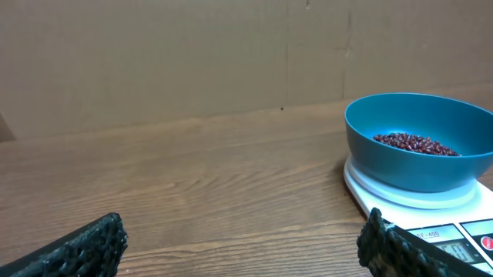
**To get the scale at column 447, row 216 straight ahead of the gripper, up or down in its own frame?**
Down.

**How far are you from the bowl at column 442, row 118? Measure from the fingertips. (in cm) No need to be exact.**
About 37 cm.

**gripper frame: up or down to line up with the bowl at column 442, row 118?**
Down.

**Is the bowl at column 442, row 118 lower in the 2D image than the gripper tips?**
No.

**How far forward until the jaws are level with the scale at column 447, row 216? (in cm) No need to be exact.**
About 13 cm.

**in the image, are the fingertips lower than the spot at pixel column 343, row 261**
No.

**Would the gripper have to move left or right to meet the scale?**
Right.

